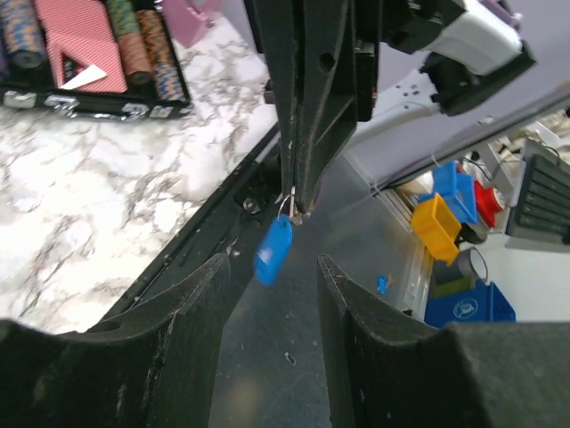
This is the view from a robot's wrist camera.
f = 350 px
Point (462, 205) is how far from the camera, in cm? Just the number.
105.4
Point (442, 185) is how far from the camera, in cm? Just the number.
106.5
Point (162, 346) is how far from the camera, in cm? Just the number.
6.5
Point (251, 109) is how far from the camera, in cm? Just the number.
73.4
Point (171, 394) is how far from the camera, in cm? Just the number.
7.1
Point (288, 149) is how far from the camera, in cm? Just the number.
19.4
